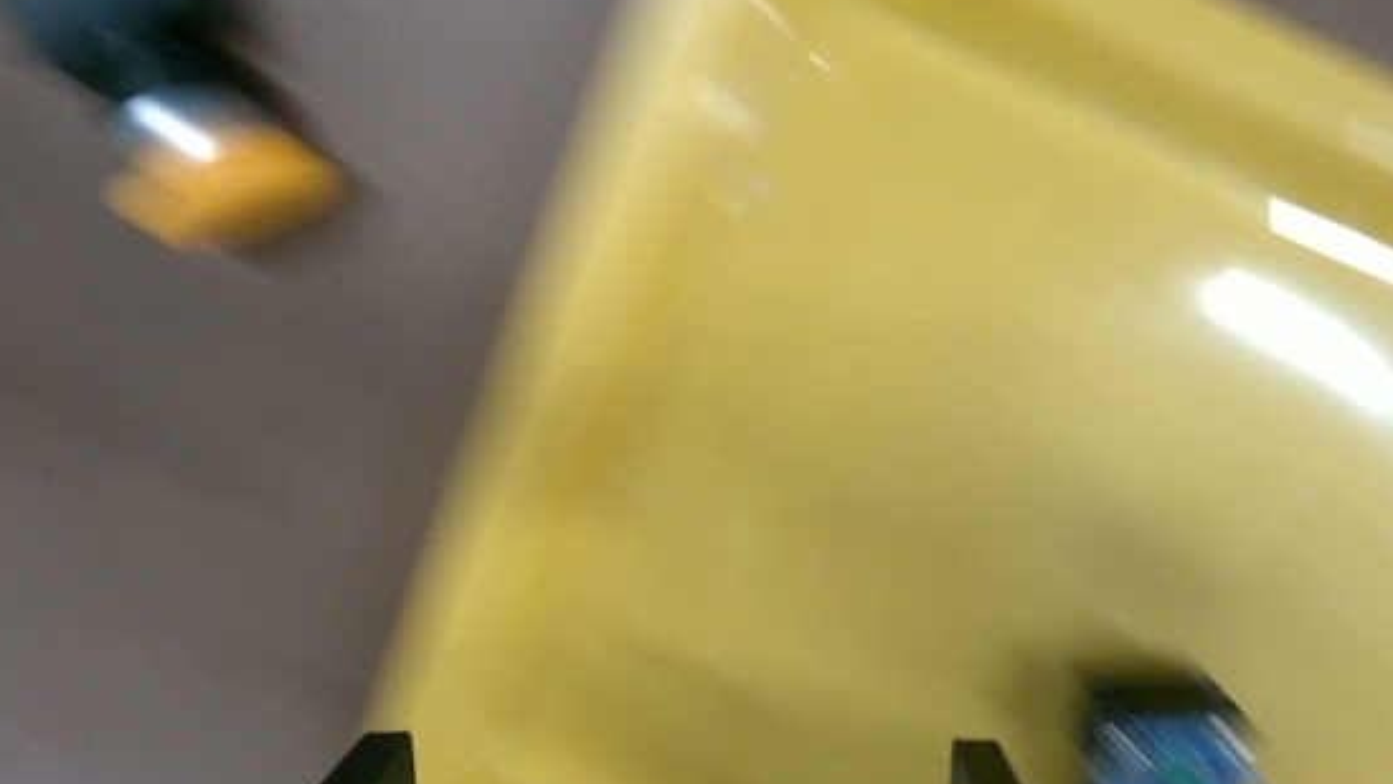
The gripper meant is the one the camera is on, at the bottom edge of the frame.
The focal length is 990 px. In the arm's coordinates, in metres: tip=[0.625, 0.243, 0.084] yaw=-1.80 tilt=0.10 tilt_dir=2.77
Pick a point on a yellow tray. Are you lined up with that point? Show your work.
Yellow tray: at (1011, 315)
Going straight down, the gripper lands at: (714, 569)
Error right in the picture ≈ 0.072 m
Error up in the picture ≈ 0.064 m
Picture right, in the arm's axes = (cos(yaw), sin(yaw)) = (cos(-1.80), sin(-1.80)) = (-0.227, -0.974)
Picture up, in the arm's axes = (-sin(yaw), cos(yaw)) = (0.974, -0.227)
Move = error right * picture right + error up * picture up = 0.072 * (-0.227, -0.974) + 0.064 * (0.974, -0.227) = (0.046, -0.085) m
Goal = tip + move = (0.625, 0.243) + (0.046, -0.085) = (0.671, 0.158) m
Length of the move = sqrt(0.046^2 + (-0.085)^2) = 0.097 m
Lined up (within 0.02 m)? 0.097 >= 0.02, so no
